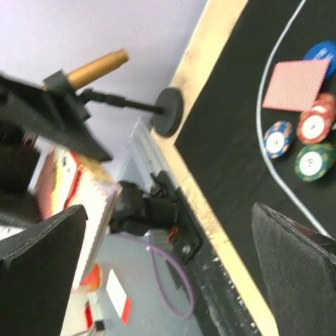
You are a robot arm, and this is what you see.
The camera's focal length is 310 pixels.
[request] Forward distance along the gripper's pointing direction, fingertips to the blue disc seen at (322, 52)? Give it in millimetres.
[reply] Approx. 271 mm.
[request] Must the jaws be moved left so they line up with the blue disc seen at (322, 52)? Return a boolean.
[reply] False
